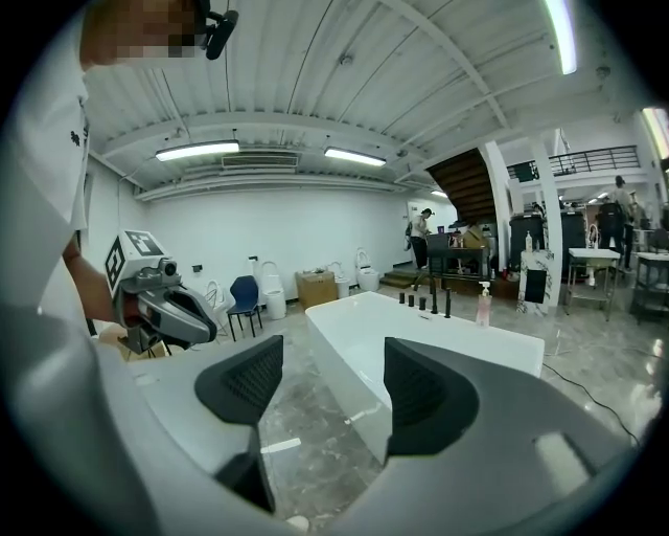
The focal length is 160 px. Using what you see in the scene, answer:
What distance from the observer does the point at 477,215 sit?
3.462m

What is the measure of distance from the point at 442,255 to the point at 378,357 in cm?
218.9

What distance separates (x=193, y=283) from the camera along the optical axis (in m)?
2.541

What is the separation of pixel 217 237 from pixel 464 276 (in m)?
4.697

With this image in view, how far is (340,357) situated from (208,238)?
3.328 meters

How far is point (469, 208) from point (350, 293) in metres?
4.043

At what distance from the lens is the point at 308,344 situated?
176.2cm

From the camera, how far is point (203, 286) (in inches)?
103.39

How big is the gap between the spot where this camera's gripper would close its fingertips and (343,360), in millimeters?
715

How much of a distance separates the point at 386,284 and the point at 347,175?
296.8 centimetres

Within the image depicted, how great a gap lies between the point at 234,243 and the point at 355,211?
292.6cm

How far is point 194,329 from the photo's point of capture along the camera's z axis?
0.130 metres

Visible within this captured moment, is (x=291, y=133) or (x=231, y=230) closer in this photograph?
(x=291, y=133)

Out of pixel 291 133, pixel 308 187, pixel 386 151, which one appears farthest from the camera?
pixel 308 187

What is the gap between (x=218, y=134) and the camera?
5.205 feet

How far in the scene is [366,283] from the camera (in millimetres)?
3664

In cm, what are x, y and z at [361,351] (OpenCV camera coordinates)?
(23.4, 80.2, 132.0)

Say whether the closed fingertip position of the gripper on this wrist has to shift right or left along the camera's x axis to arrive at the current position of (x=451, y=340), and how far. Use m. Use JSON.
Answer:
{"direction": "right", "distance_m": 0.630}

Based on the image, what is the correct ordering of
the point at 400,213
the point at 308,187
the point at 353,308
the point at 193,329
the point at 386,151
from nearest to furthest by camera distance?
1. the point at 193,329
2. the point at 353,308
3. the point at 386,151
4. the point at 308,187
5. the point at 400,213

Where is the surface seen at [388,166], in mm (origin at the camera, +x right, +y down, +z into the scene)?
(1182, -2133, 3133)

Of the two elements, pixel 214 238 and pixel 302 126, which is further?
pixel 214 238

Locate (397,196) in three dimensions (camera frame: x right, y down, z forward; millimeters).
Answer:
(1950, -2075, 4564)

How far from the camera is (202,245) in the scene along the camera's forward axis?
2596 mm

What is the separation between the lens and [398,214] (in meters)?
4.586

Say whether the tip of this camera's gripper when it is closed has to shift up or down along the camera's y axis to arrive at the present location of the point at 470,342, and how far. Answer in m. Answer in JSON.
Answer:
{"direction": "down", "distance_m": 0.352}

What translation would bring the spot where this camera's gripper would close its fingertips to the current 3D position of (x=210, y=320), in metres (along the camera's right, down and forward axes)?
(-0.144, 0.017, 0.050)

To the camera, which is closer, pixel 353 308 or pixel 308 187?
pixel 353 308
